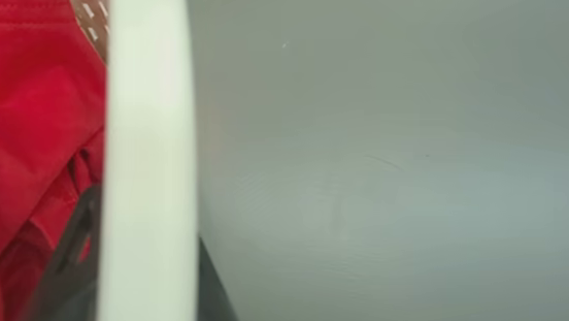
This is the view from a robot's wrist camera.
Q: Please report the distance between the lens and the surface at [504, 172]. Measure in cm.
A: 23.2 cm.
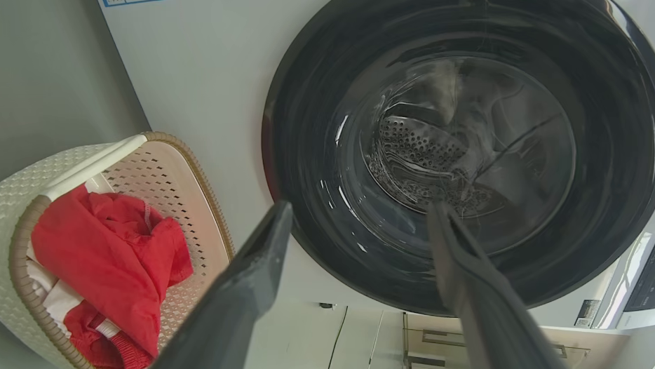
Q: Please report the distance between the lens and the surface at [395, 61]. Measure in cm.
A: 39.2 cm.
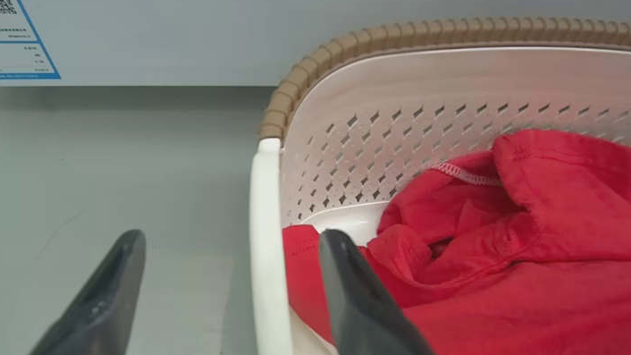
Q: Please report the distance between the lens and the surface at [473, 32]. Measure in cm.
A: 21.4 cm.
